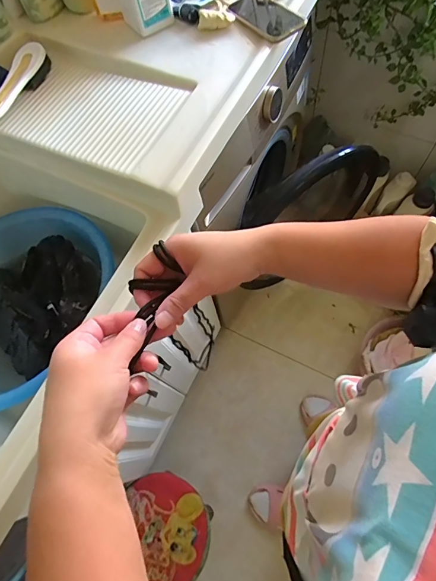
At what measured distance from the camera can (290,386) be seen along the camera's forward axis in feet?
4.420

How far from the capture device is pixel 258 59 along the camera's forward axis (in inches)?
23.86

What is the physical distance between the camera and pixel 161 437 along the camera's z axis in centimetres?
111.6

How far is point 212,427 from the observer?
51.29 inches

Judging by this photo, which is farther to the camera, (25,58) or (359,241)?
(25,58)

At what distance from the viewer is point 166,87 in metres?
0.626

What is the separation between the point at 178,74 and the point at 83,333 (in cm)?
52.8

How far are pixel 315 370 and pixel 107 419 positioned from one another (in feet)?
3.911

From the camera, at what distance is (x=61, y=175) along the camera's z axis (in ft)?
2.096

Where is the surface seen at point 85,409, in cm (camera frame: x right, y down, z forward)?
(-8.1, 7.2, 24.3)

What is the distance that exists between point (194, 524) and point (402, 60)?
141.4 centimetres

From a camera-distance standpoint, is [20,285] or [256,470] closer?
[20,285]

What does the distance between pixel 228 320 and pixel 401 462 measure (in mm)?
1190

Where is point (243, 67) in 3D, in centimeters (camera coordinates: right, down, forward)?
(4.4, -37.9, 61.2)

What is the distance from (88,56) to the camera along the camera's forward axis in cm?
68.0

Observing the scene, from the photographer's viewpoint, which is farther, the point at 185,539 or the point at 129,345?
the point at 185,539

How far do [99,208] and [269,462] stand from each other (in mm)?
985

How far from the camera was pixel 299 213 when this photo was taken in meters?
1.446

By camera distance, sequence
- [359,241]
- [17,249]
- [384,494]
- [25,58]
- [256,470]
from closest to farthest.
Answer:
[384,494] → [359,241] → [25,58] → [17,249] → [256,470]

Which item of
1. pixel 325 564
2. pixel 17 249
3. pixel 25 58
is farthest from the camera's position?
pixel 17 249

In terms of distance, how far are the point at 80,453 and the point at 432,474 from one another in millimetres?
203

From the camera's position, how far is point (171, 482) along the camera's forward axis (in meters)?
1.105

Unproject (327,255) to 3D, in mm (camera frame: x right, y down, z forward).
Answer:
(97, -32, 329)
